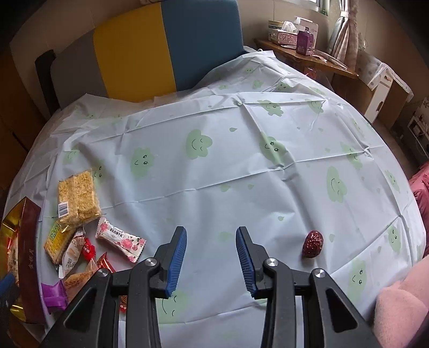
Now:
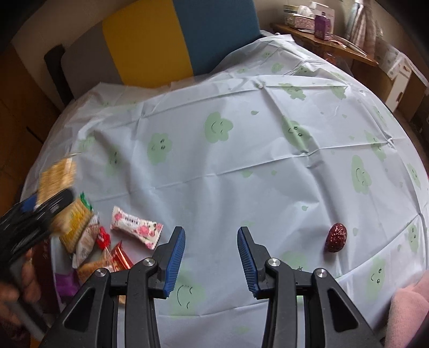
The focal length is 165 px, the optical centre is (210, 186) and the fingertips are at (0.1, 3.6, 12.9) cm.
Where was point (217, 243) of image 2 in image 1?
[198, 253]
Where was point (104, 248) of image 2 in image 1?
[90, 259]
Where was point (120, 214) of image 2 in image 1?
[105, 225]
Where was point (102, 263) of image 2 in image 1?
[88, 274]
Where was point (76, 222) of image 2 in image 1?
[62, 233]
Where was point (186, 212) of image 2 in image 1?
[167, 225]
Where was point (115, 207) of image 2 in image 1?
[101, 217]
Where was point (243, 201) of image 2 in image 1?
[221, 214]
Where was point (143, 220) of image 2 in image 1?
[127, 234]
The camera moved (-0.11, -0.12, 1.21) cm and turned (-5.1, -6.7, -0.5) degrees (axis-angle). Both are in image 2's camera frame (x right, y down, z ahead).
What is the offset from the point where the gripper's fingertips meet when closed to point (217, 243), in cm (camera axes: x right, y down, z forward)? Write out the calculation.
Match in image 1: (198, 253)
Lens distortion: small
Corrected for the turn = (198, 253) rotated by (5.1, 6.7, 0.5) degrees = (217, 236)
Shift in y = 236 − 243 = -7 px, too small to triangulate
Depth ≈ 16.9 cm
Right of the camera ≈ 0.8 cm
Down from the camera ≈ 6.1 cm
Offset = (right, down, depth) − fingertips = (0.8, 6.1, 16.9) − (0.1, 3.6, 12.9) = (0.7, 2.5, 4.0) cm
Between the fingers? no
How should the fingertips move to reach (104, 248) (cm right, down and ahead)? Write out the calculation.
Match in image 1: (90, 259)
Lens distortion: too large to triangulate
Depth ≈ 17.3 cm
Right of the camera ≈ -14.0 cm
Down from the camera ≈ 8.1 cm
Offset = (right, down, depth) − fingertips = (-14.0, 8.1, 17.3) − (0.1, 3.6, 12.9) = (-14.1, 4.5, 4.4) cm
Between the fingers? no
